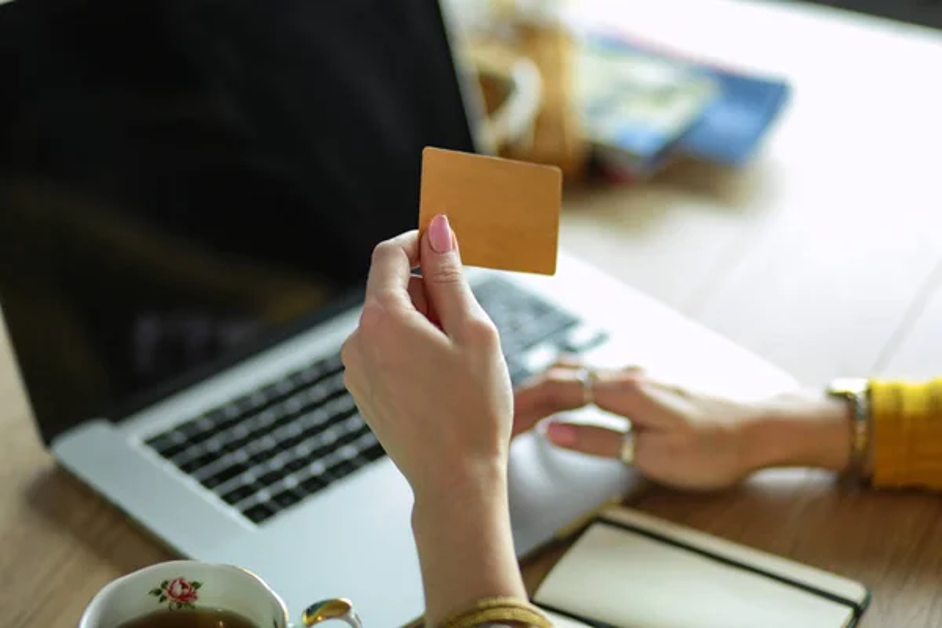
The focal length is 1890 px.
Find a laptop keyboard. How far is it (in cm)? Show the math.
Position in the image: (328, 419)
Edge pixels: (190, 476), (570, 316)
Span in pixels = sqrt((570 - 190)**2 + (476 - 316)**2) = 412 px
True span ~ 24.8 cm
Depth = focal length * true span / span in pixels = 1890 * 24.8 / 412 = 113.8 cm
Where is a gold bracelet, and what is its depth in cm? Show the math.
Position in the image: (858, 421)
Edge pixels: (851, 379), (862, 479)
Span in pixels = sqrt((862 - 851)**2 + (479 - 379)**2) = 101 px
True span ~ 6.0 cm
Depth = focal length * true span / span in pixels = 1890 * 6.0 / 101 = 112.3 cm
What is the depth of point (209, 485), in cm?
109.9
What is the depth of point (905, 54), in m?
1.606
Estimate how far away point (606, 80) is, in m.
1.500
